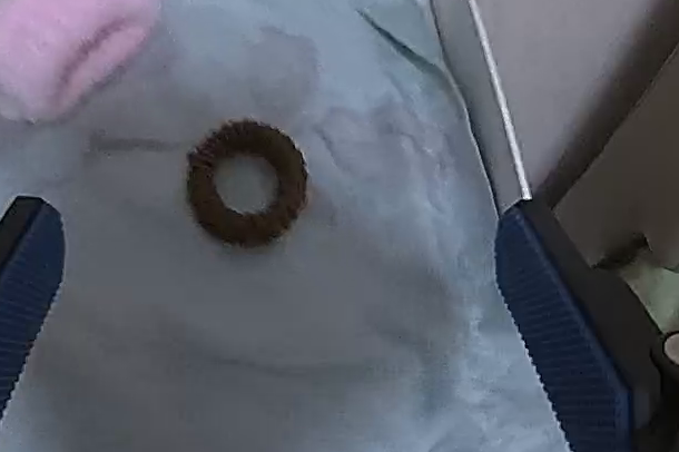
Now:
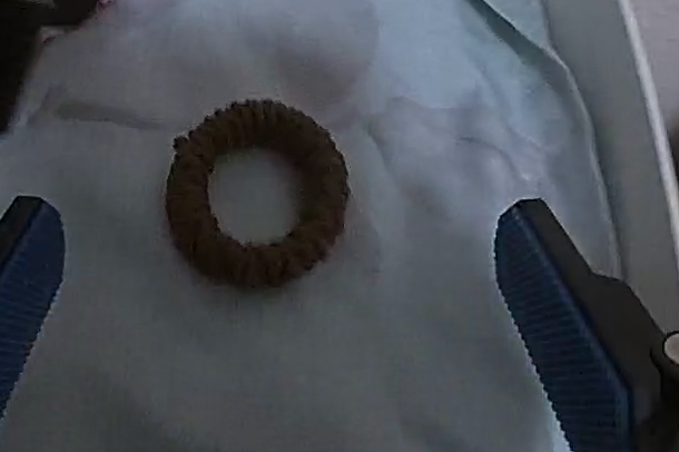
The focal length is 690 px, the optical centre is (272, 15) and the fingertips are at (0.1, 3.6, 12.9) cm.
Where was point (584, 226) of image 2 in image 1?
[471, 177]
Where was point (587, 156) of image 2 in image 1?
[466, 129]
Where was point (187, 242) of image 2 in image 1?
[204, 218]
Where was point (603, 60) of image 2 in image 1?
[471, 61]
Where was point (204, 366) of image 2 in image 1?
[225, 299]
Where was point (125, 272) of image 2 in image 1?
[161, 244]
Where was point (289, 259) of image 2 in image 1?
[273, 222]
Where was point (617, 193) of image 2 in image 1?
[487, 153]
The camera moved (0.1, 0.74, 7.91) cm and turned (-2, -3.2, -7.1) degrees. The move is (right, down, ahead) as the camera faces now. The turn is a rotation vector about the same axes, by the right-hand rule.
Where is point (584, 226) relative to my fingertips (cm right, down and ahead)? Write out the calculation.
Same point in image 1: (471, 177)
Lens distortion: too large to triangulate
Depth by eye: about 15.0 cm
Right of the camera: about 7.6 cm
Down from the camera: about 5.1 cm
From the fingertips = (right, down, depth) - fingertips = (7.6, 5.1, 15.0) - (0.1, 3.6, 12.9) = (7.5, 1.5, 2.1) cm
Between the fingers? no
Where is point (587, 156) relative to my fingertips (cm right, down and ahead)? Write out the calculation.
Same point in image 1: (466, 129)
Lens distortion: too large to triangulate
Depth by eye: about 15.8 cm
Right of the camera: about 7.9 cm
Down from the camera: about 3.5 cm
From the fingertips = (right, down, depth) - fingertips = (7.9, 3.5, 15.8) - (0.1, 3.6, 12.9) = (7.8, -0.1, 2.9) cm
Between the fingers? no
